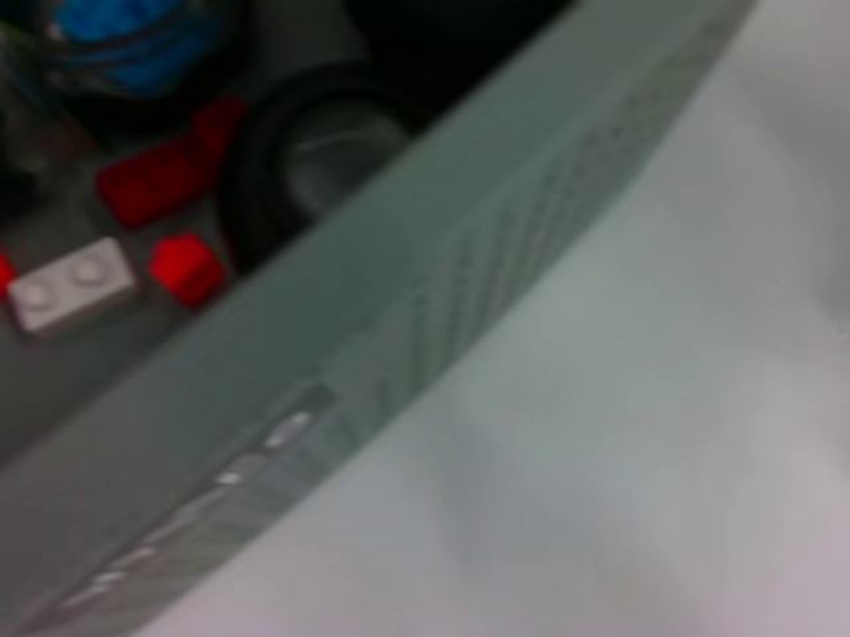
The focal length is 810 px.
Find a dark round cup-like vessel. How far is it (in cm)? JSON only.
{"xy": [320, 147], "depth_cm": 20.8}
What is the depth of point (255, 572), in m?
0.221
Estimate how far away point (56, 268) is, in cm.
22.9
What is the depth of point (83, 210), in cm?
24.3
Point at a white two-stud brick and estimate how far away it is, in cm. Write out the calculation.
Position in the image: (73, 282)
Endpoints: (58, 258), (87, 320)
Span in the image = √((87 − 58)² + (320 − 258)²) = 68 px
Real span ≈ 1.9 cm
Depth = focal length × real span ÷ span in the image = 810 × 1.9 ÷ 68 = 22.6 cm
